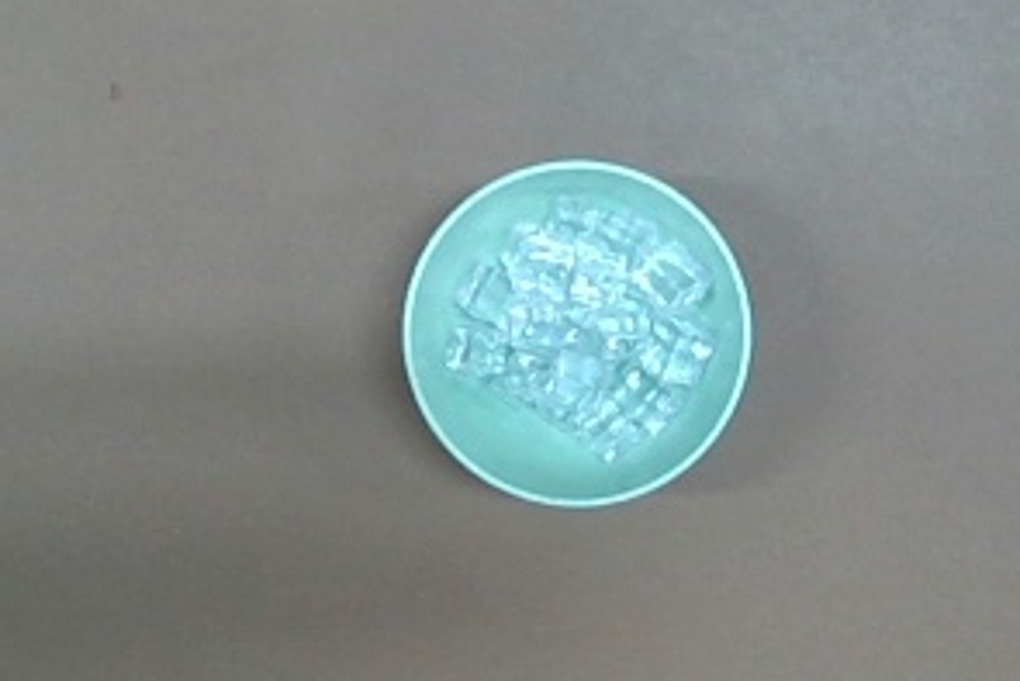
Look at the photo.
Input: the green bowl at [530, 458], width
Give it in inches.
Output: 5.4 in
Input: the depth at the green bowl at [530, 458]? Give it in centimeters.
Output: 55.0 cm
